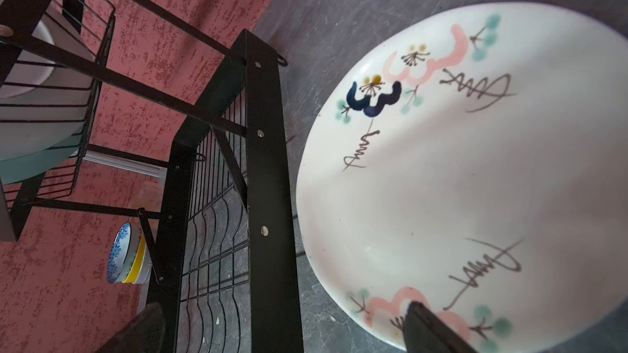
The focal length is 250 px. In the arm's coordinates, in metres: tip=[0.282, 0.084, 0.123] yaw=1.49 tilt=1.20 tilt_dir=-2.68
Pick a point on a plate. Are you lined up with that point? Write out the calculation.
Plate: pixel (467, 181)
Spot straight below the gripper: (410, 313)
Error right in the image ≈ 0.048 m
Error up in the image ≈ 0.064 m
Image right, in the arm's axes = (cos(yaw), sin(yaw)) = (cos(1.49), sin(1.49)) = (0.081, 0.997)
Image up, in the arm's axes = (-sin(yaw), cos(yaw)) = (-0.997, 0.081)
Move = error right · image right + error up · image up = 0.048 · (0.081, 0.997) + 0.064 · (-0.997, 0.081) = (-0.060, 0.053) m
Target = tip + move = (0.282, 0.084) + (-0.060, 0.053) = (0.222, 0.137) m
Distance to move = √((-0.060)² + 0.053²) = 0.080 m
Lined up (within 0.02 m)? 0.080 ≥ 0.02, so no
